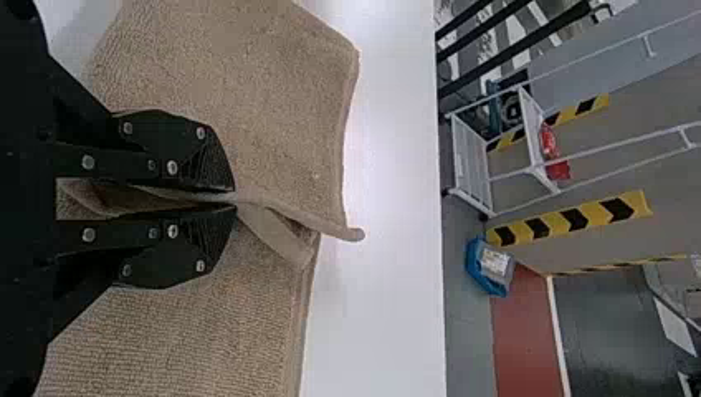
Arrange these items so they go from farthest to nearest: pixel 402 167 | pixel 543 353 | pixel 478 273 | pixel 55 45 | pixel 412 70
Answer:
pixel 543 353
pixel 478 273
pixel 412 70
pixel 402 167
pixel 55 45

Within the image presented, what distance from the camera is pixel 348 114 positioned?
341mm

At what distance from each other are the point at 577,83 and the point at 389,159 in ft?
7.138

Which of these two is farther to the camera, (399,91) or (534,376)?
(534,376)

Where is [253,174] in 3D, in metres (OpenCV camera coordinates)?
(-0.074, -0.016, 0.260)

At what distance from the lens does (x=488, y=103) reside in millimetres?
2531

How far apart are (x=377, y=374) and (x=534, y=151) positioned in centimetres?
172.9

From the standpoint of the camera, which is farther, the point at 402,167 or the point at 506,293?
the point at 506,293

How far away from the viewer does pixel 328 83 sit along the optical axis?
1.106ft

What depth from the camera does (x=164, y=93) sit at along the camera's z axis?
239 millimetres

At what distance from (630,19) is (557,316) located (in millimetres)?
1944

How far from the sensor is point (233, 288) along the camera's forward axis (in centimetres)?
23.1

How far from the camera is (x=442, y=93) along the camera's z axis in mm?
2193

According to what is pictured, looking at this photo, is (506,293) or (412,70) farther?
(506,293)

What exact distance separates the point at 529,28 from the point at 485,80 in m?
2.730

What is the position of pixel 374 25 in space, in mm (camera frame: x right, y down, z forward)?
(23, -213, 445)

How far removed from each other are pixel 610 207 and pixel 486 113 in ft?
3.855

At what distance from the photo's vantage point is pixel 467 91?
8.328 ft

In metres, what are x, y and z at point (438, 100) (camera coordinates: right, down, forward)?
(0.516, -0.602, 2.226)

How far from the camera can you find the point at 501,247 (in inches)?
87.11

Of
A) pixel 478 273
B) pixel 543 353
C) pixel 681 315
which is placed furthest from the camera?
pixel 681 315

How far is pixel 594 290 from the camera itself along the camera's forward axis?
3351 mm

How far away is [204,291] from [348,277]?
117 millimetres
